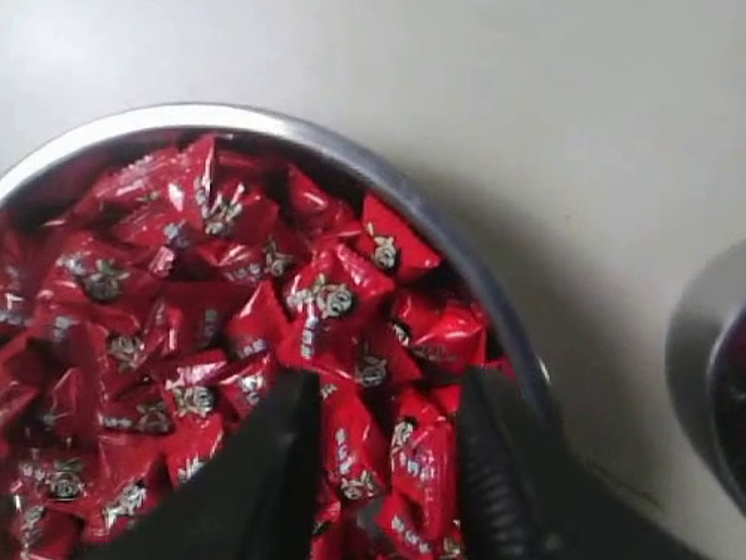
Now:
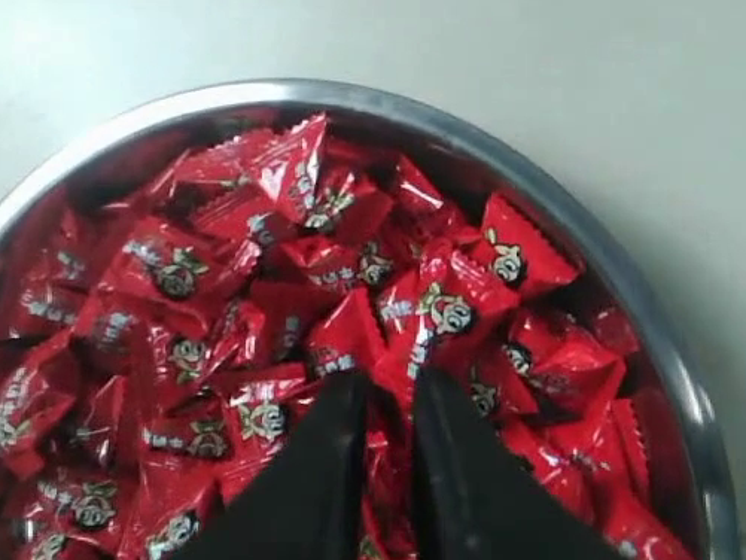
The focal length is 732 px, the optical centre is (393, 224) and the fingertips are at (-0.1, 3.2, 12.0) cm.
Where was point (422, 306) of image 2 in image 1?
[310, 295]
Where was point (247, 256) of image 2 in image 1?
[164, 261]
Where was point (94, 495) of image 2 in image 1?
[64, 470]
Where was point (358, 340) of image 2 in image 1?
[269, 326]
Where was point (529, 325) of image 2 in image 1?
[410, 304]
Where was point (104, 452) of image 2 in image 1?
[68, 433]
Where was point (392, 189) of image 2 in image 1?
[286, 192]
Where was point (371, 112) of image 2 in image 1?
[253, 130]
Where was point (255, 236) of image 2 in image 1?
[172, 242]
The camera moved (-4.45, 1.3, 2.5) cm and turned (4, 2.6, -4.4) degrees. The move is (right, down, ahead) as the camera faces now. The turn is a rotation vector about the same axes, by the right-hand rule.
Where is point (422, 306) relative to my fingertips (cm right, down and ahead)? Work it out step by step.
Same point in image 1: (310, 295)
Lens distortion: small
Corrected for the turn = (310, 295) rotated by (-4, -2.6, 4.4) degrees = (268, 340)
Shift in x = 268 - 422 = -154 px
Pixels from centre = 268 - 393 = -125 px
Depth = (focal length * move right - pixels from centre * move ahead) / shift = (732 * (-4.45) - (-125) * 2.5) / (-154) = (-3257.4 - (-312.5)) / (-154) = -2944.9 / (-154) = 19.1 cm
Right of the camera = (x - centre x) * depth / focal length = (422 - 393) * 19.1 / 732 = 0.8 cm
Down from the camera = (y - centre y) * depth / focal length = (306 - 224) * 19.1 / 732 = 2.1 cm
Offset = (right, down, depth) - fingertips = (0.8, 2.1, 19.1) - (-0.1, 3.2, 12.0) = (0.9, -1.1, 7.1) cm
Between the fingers? no
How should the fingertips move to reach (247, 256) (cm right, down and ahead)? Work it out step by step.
Same point in image 1: (164, 261)
Lens distortion: small
Corrected for the turn = (164, 261) rotated by (-4, -2.6, 4.4) degrees = (121, 294)
Shift in x = 121 - 247 = -126 px
Pixels from centre = 121 - 393 = -272 px
Depth = (focal length * move right - pixels from centre * move ahead) / shift = (732 * (-4.45) - (-272) * 2.5) / (-126) = (-3257.4 - (-680)) / (-126) = -2577.4 / (-126) = 20.5 cm
Right of the camera = (x - centre x) * depth / focal length = (247 - 393) * 20.5 / 732 = -4.1 cm
Down from the camera = (y - centre y) * depth / focal length = (256 - 224) * 20.5 / 732 = 0.9 cm
Offset = (right, down, depth) - fingertips = (-4.1, 0.9, 20.5) - (-0.1, 3.2, 12.0) = (-4.0, -2.3, 8.5) cm
Between the fingers? no
